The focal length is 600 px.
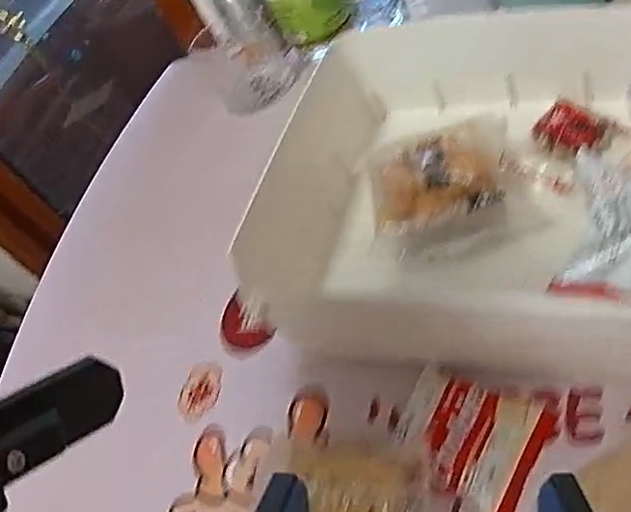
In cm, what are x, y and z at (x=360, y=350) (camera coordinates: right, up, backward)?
(2.6, -5.6, -34.6)

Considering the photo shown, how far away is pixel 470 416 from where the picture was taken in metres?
0.297

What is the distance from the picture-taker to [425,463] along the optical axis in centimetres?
28.9

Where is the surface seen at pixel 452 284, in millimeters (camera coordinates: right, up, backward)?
(87, -18, -368)

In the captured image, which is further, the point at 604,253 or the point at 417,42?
the point at 417,42

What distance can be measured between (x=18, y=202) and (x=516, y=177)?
46.25 inches

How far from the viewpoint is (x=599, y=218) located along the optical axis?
11.77 inches

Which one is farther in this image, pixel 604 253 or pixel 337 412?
pixel 337 412

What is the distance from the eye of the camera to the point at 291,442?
0.352 m

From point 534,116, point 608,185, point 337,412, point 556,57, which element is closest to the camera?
point 608,185

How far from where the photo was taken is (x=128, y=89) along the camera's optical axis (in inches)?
50.96

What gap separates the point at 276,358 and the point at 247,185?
0.619ft

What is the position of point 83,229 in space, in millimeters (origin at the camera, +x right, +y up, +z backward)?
(-258, 34, -620)

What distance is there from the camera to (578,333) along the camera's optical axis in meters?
0.250

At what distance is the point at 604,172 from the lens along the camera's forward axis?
30.8cm

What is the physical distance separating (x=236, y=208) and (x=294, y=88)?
0.531ft

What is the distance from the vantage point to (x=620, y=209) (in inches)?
11.31

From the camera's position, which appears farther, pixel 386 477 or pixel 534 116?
pixel 534 116

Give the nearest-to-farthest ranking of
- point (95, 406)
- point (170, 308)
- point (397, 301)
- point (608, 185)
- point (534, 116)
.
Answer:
point (95, 406) → point (397, 301) → point (608, 185) → point (534, 116) → point (170, 308)

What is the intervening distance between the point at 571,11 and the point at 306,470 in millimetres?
343

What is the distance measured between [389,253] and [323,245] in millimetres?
47

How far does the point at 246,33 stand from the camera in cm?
61.2

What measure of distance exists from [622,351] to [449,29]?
0.885 ft
